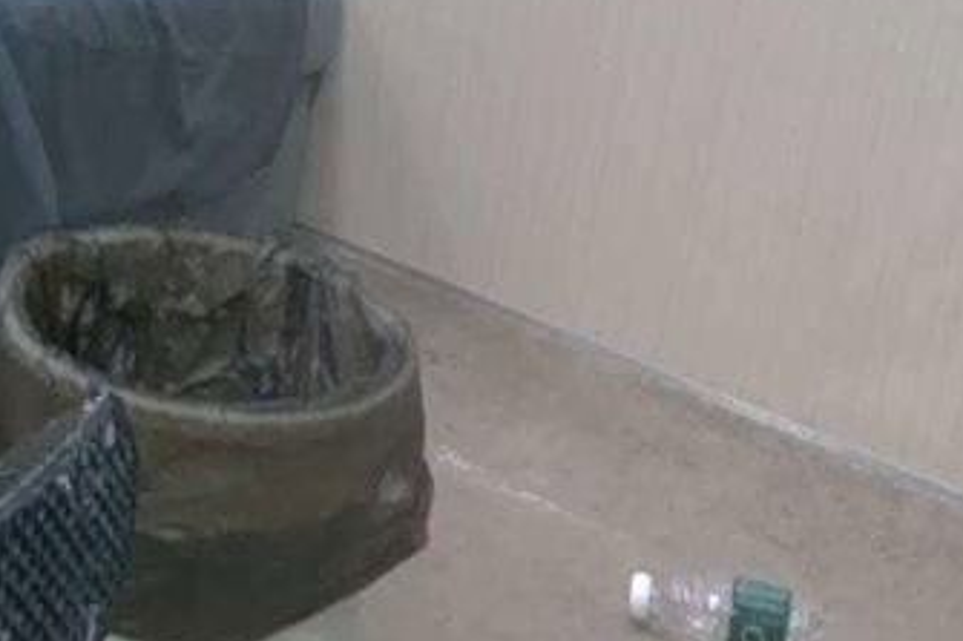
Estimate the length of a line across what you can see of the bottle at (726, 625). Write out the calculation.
Real size ≈ 16.6 cm
Edge pixels: (637, 621), (821, 631)
Size in the image = √((821 - 637)² + (631 - 621)²) = 184 px
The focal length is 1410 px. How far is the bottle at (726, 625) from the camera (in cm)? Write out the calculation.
Distance = focal length × real size / size in the image = 1410 × 16.6 / 184 = 127.2 cm
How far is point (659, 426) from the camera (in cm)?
167.3
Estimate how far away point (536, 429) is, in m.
1.58
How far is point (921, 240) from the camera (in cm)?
171.7
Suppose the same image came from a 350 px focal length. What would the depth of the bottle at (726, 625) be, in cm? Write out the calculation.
Distance = focal length × real size / size in the image = 350 × 16.6 / 184 = 31.6 cm
